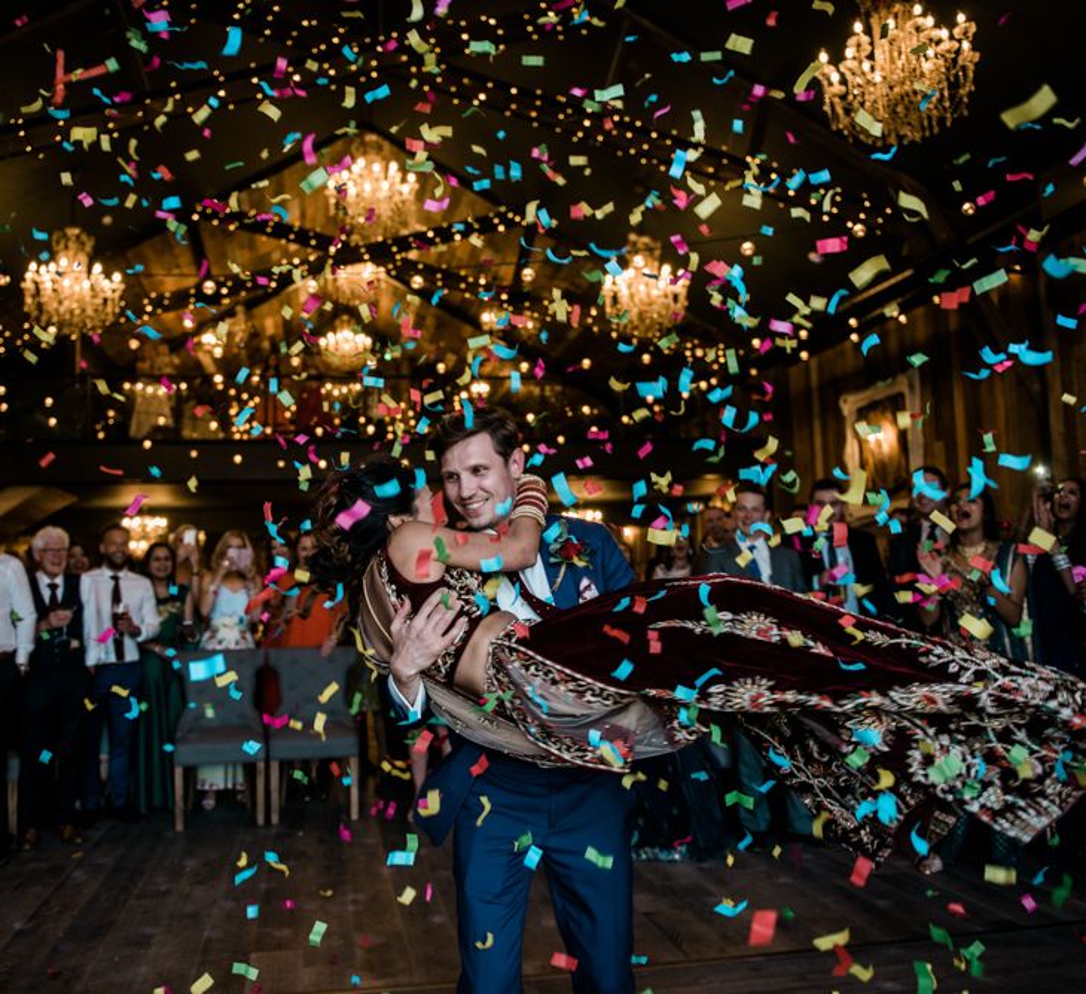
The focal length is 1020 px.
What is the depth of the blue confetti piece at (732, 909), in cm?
382.4
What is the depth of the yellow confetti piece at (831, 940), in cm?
223.3
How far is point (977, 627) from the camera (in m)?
2.91
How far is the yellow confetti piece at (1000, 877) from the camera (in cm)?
210.7
